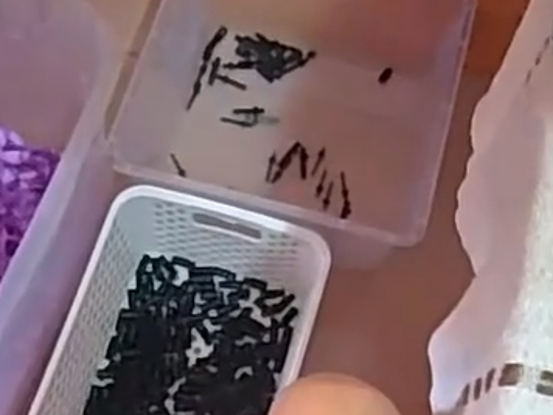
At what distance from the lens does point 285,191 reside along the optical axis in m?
0.980

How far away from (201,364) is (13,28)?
1.448 ft

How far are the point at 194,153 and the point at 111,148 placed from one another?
174mm

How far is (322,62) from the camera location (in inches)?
41.11

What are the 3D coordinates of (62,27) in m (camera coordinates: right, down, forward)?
(-0.244, -0.205, 1.074)

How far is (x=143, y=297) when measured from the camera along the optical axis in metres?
0.921

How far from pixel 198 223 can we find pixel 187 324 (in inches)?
4.29

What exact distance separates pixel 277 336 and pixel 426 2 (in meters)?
0.378

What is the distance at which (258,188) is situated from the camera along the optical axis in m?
0.988

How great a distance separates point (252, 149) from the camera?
100.4 cm

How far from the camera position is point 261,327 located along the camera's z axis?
36.04 inches

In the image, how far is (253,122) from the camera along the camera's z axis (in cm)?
101.3

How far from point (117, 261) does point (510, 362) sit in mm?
534

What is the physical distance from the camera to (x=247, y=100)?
1.022 meters

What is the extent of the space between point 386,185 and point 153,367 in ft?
1.030

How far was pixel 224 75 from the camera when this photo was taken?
3.386ft

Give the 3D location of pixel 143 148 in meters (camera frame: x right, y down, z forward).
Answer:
(-0.133, -0.059, 0.932)

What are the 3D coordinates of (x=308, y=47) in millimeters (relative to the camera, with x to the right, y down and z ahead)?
(36, -179, 1052)
